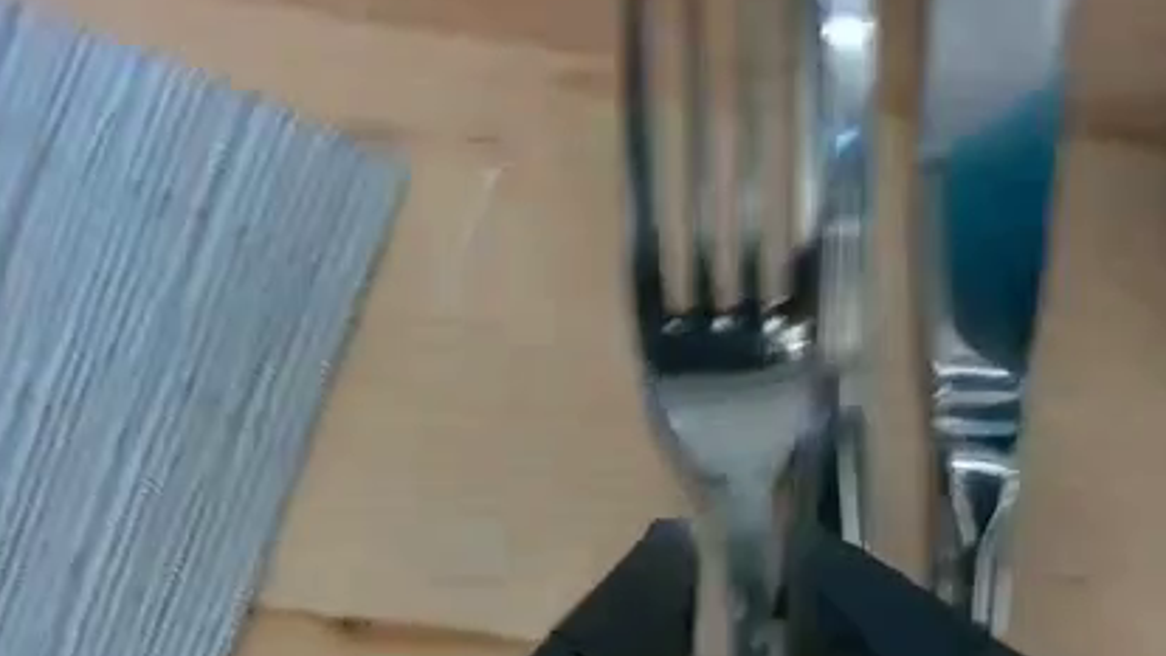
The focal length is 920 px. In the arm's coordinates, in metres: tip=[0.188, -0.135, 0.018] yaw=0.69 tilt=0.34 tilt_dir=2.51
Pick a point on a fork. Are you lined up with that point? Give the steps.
Fork: pixel (742, 378)
Where the gripper would land: (764, 541)
Error right in the image ≈ -0.003 m
Error up in the image ≈ 0.023 m
Image right, in the arm's axes = (cos(yaw), sin(yaw)) = (cos(0.69), sin(0.69)) = (0.771, 0.637)
Image up, in the arm's axes = (-sin(yaw), cos(yaw)) = (-0.637, 0.771)
Move = error right × image right + error up × image up = -0.003 × (0.771, 0.637) + 0.023 × (-0.637, 0.771) = (-0.017, 0.016) m
Target = tip + move = (0.188, -0.135) + (-0.017, 0.016) = (0.171, -0.119) m
Distance to move = √((-0.017)² + 0.016²) = 0.023 m
Lined up (within 0.02 m)? 0.023 ≥ 0.02, so no
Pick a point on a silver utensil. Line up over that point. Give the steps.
Silver utensil: pixel (1009, 167)
Where the gripper would land: (764, 541)
Error right in the image ≈ 0.033 m
Error up in the image ≈ 0.053 m
Image right, in the arm's axes = (cos(yaw), sin(yaw)) = (cos(0.69), sin(0.69)) = (0.771, 0.637)
Image up, in the arm's axes = (-sin(yaw), cos(yaw)) = (-0.637, 0.771)
Move = error right × image right + error up × image up = 0.033 × (0.771, 0.637) + 0.053 × (-0.637, 0.771) = (-0.008, 0.062) m
Target = tip + move = (0.188, -0.135) + (-0.008, 0.062) = (0.180, -0.073) m
Distance to move = √((-0.008)² + 0.062²) = 0.063 m
Lined up before the move (within 0.02 m)? 0.063 ≥ 0.02, so no
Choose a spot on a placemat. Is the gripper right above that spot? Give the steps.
Placemat: pixel (83, 235)
Where the gripper would land: (764, 541)
Error right in the image ≈ -0.102 m
Error up in the image ≈ 0.044 m
Image right, in the arm's axes = (cos(yaw), sin(yaw)) = (cos(0.69), sin(0.69)) = (0.771, 0.637)
Image up, in the arm's axes = (-sin(yaw), cos(yaw)) = (-0.637, 0.771)
Move = error right × image right + error up × image up = -0.102 × (0.771, 0.637) + 0.044 × (-0.637, 0.771) = (-0.107, -0.031) m
Target = tip + move = (0.188, -0.135) + (-0.107, -0.031) = (0.081, -0.166) m
Distance to move = √((-0.107)² + (-0.031)²) = 0.111 m
Lined up (within 0.02 m)? 0.111 ≥ 0.02, so no
